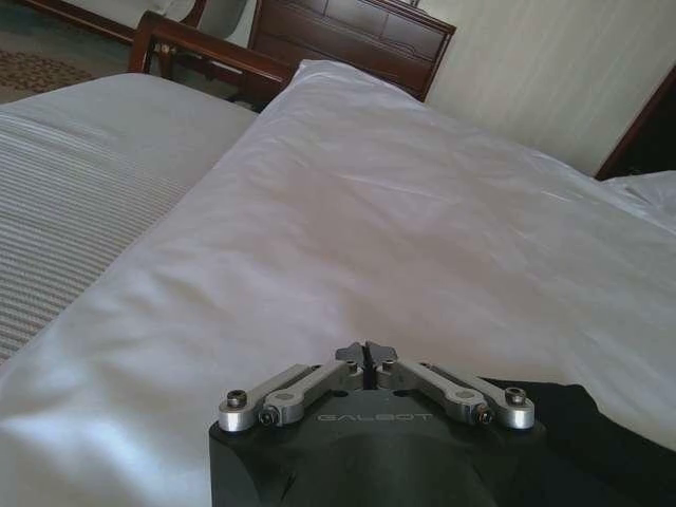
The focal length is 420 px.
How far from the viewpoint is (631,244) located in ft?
2.316

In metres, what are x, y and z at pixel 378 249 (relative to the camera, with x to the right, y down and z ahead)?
(0.036, -0.009, 0.382)

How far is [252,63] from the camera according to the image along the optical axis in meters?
1.176

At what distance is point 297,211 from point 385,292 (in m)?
0.124

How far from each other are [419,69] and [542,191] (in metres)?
1.994

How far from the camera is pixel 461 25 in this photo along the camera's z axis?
276.3 cm

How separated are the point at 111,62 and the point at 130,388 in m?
2.886

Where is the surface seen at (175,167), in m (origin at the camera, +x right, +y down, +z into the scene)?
(-0.300, -0.170, 0.764)

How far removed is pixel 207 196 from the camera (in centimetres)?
37.9

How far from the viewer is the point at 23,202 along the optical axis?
53.8 centimetres

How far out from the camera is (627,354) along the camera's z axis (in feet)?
1.278

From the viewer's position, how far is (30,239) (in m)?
0.489

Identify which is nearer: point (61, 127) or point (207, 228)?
point (207, 228)

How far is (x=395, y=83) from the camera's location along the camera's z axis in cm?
256.6

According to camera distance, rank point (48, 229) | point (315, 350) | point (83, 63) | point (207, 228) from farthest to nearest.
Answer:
point (83, 63), point (48, 229), point (207, 228), point (315, 350)

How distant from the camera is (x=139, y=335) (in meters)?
0.222

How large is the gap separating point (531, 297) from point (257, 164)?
32.5 cm

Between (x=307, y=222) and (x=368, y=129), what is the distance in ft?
1.380

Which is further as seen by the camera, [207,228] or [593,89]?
[593,89]

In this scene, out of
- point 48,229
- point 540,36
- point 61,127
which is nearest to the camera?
point 48,229

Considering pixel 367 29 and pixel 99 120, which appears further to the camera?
pixel 367 29

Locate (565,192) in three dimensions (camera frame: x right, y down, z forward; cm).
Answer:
(46.2, -13.8, 84.9)

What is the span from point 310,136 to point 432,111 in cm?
61.0
